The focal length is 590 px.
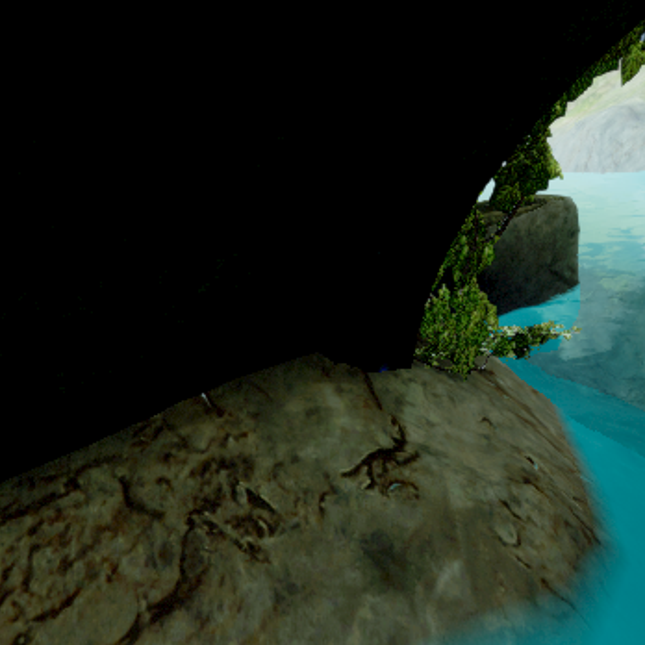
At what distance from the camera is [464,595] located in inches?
130

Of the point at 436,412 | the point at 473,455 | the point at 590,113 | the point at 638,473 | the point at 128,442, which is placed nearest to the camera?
the point at 128,442

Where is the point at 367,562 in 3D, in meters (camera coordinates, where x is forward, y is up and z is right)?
(3.32, -1.31, 0.25)

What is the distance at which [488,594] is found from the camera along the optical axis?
332 centimetres

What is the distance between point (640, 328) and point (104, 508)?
87.4ft

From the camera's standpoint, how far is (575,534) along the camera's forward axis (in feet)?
12.1

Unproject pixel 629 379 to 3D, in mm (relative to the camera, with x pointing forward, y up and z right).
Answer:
(24491, -2351, 12852)

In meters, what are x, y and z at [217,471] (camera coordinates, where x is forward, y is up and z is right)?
(3.61, -0.88, -0.62)

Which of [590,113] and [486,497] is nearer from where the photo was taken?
[486,497]

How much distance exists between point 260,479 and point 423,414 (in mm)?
1255

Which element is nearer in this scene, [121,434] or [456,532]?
[456,532]

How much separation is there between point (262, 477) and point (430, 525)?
103 centimetres

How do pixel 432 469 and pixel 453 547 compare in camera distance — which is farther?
pixel 432 469

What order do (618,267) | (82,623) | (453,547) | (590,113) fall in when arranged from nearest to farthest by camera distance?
(82,623)
(453,547)
(618,267)
(590,113)

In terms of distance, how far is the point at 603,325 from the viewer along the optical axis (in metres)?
26.3

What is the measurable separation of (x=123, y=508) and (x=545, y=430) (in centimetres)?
322

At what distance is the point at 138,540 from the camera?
332 centimetres

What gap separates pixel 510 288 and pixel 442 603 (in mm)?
5917

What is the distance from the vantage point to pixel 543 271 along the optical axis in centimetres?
888

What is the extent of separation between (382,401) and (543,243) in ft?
18.8

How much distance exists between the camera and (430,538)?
3457mm

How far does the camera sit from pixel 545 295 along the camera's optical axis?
909cm

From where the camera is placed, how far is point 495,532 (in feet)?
11.6
